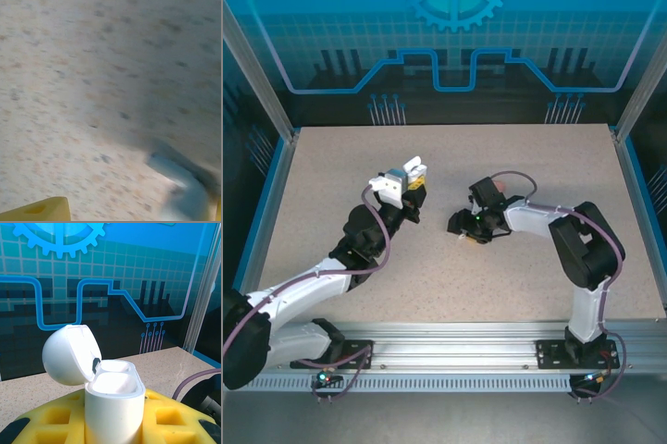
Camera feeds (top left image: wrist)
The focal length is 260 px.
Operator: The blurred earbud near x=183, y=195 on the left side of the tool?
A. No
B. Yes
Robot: A
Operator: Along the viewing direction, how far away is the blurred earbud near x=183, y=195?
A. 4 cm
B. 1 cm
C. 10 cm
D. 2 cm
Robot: C
